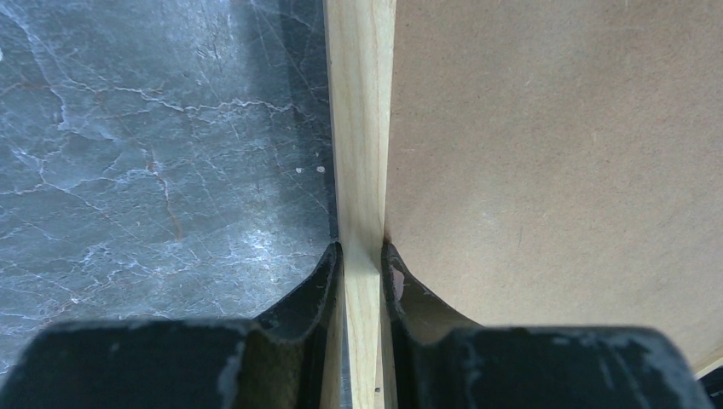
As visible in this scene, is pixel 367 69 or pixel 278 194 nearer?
pixel 367 69

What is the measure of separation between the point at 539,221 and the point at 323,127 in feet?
0.336

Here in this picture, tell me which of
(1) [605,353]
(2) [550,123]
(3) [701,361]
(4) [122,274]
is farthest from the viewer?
(3) [701,361]

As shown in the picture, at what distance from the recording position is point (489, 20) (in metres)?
0.099

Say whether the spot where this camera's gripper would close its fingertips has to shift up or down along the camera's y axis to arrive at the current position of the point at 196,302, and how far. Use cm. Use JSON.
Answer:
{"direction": "down", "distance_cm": 2.6}

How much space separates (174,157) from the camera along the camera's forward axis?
0.114 metres

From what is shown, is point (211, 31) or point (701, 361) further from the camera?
point (701, 361)

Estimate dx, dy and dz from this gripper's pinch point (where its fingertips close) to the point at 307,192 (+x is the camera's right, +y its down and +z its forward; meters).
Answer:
(-0.020, -0.023, -0.017)

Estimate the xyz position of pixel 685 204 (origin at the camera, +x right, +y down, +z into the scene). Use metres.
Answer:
(0.143, -0.001, 0.164)

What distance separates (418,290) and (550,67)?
7.8 cm

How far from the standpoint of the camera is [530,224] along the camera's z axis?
0.519 ft

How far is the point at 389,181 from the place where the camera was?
0.433 feet

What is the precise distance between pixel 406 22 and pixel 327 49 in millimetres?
22

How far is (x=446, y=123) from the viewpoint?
0.118m

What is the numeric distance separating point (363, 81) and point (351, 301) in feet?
0.321

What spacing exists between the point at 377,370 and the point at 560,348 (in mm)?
197

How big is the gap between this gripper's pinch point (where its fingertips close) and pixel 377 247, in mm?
7

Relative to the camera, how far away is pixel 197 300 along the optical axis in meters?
0.166

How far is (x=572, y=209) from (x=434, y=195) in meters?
0.064

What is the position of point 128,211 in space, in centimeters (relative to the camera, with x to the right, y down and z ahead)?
(-8.2, 0.2, 12.6)

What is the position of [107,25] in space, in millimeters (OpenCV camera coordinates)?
(-62, -43, 87)

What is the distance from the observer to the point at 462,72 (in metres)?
0.108

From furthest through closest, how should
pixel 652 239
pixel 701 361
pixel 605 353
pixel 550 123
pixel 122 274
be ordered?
pixel 701 361
pixel 652 239
pixel 122 274
pixel 550 123
pixel 605 353

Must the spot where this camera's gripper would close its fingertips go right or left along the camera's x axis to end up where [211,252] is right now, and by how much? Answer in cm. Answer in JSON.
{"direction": "left", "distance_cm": 6.0}

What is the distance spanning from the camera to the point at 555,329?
0.110 feet

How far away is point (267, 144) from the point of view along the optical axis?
0.116 metres

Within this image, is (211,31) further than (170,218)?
No
